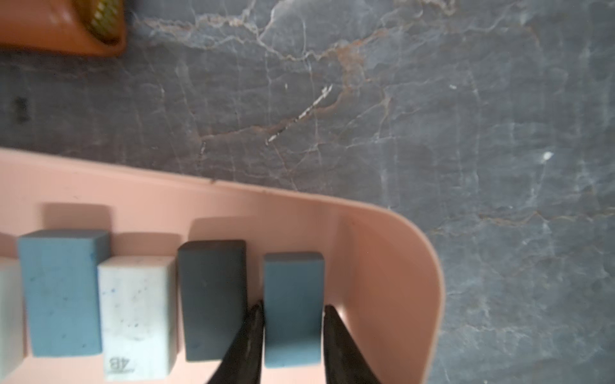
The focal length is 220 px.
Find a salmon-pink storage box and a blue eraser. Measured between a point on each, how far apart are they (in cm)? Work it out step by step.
Salmon-pink storage box: at (159, 210), depth ~ 9.0 cm
Blue eraser: at (293, 295), depth ~ 8.8 cm
Offset in the image plane ~ 6.5 cm
Depth offset = 9.0 - 8.8 = 0.2 cm
Distance = sqrt(offset in the image plane**2 + depth offset**2) = sqrt(6.5**2 + 0.2**2) = 6.5 cm
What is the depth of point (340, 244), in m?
0.100
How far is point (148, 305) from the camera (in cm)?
8.7
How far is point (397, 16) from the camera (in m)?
0.092
